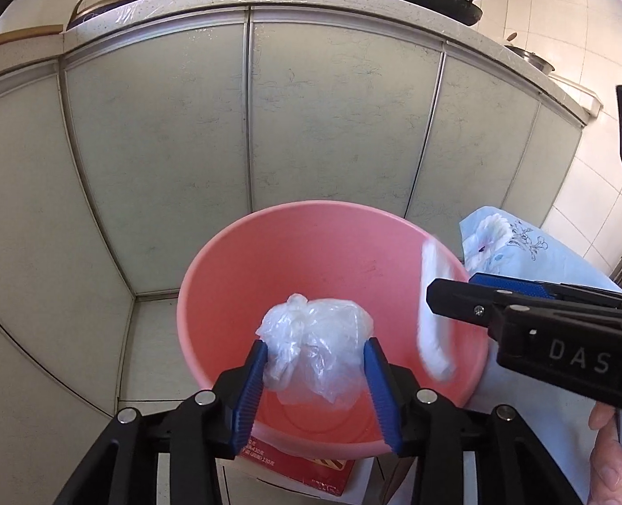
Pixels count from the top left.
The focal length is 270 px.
- If you measured from the camera, would the spot at (299,140) or the spot at (295,192) be closer? Answer in a sentence.
- In this photo, of the spot at (299,140) and the spot at (295,192), the one closer to the camera is the spot at (299,140).
- From this vantage point, how far off is the spot at (365,106) in inches? Answer in a sentence.
- The range from the camera to the spot at (365,106) is 19.4 inches.
- What distance separates the spot at (257,384) from the camera in inches? Answer in a sentence.
- From the viewpoint of this photo, the spot at (257,384) is 3.7 inches away.
